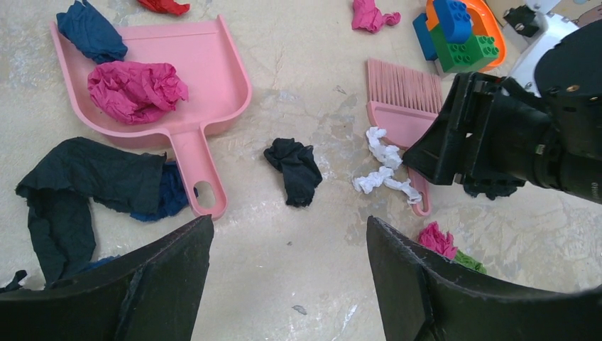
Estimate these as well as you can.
If the robot collected items in top-down order as shown in the photo, which of the blue wad seen at (x=90, y=32) or the magenta wad seen at (x=135, y=88) would be collected later? the magenta wad
If you scatter-plot the objects' pixel coordinates on matplotlib's default y-up axes without inverting them, which of the blue wad seen at (x=90, y=32) or the magenta wad seen at (x=135, y=88) is plotted lower? the blue wad
To close the gap between the blue wad seen at (x=90, y=32) and the pink dustpan seen at (x=206, y=72) by moving only the blue wad seen at (x=90, y=32), which way should the arm slide it in the image, left or right? right
If a strip of tape covers one side edge of the picture far enough to hide the pink dustpan seen at (x=206, y=72) but not the blue wad seen at (x=90, y=32), which edge is it on: right or left? right
